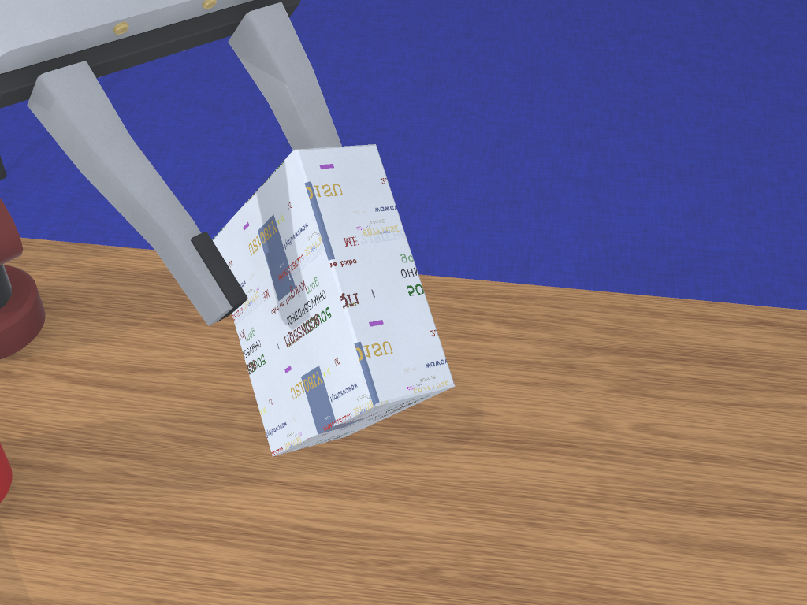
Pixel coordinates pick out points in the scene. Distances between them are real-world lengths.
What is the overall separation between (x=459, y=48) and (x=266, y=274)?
2441 millimetres

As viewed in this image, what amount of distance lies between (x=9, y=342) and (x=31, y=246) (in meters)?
0.14

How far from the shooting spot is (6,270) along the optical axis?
30.91 inches

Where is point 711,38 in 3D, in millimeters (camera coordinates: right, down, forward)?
(875, -751, 2700)

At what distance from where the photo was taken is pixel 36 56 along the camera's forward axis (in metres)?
0.28

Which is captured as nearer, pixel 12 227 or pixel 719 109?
pixel 12 227

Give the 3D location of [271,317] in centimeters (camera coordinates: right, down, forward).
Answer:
(-4.4, 0.5, 31.3)

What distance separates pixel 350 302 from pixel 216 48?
8.223ft

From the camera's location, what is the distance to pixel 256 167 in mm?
2218

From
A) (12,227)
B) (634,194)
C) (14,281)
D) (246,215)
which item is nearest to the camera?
(246,215)

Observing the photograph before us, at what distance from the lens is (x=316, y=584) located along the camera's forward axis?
0.62 metres

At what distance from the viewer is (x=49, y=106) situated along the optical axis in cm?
28.6

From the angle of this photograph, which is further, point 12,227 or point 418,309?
point 12,227

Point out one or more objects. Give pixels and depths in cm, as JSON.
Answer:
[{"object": "box", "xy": [330, 299], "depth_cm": 28.0}]

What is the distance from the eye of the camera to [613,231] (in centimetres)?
205.6

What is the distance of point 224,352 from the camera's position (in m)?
0.77

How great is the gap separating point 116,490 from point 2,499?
77 millimetres

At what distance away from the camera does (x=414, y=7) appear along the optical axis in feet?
9.26
